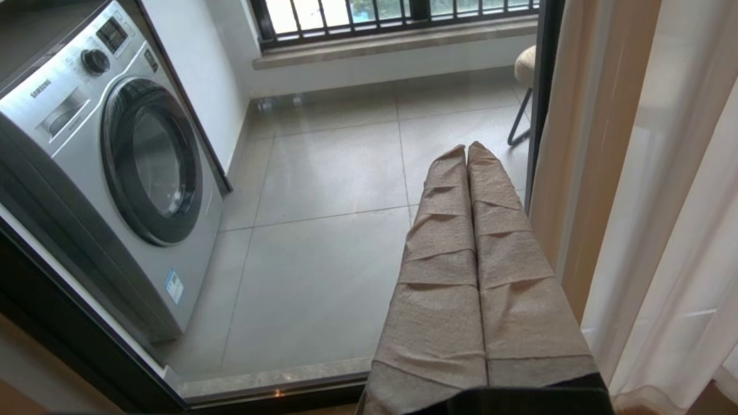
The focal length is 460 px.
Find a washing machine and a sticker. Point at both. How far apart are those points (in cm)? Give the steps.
Washing machine: pixel (90, 161), depth ~ 101.9 cm
Sticker: pixel (172, 284), depth ~ 127.7 cm
Gap in the image plane ~ 33.6 cm
Depth gap = 127.7 - 101.9 = 25.8 cm
Total distance = sqrt(gap in the image plane**2 + depth gap**2) = sqrt(33.6**2 + 25.8**2) = 42.4 cm
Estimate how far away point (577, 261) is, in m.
0.560
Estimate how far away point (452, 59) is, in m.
2.154
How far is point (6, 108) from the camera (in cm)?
85.0
